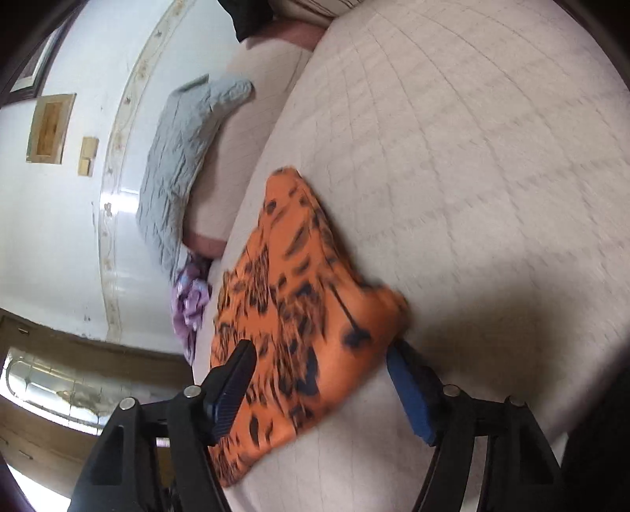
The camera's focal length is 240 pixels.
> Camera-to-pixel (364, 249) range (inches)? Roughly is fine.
It's about 6 inches away.
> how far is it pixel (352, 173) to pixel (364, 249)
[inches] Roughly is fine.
Around 3 inches, point to point.
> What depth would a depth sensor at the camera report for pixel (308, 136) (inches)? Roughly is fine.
Pixel (308, 136) sits about 11 inches away.
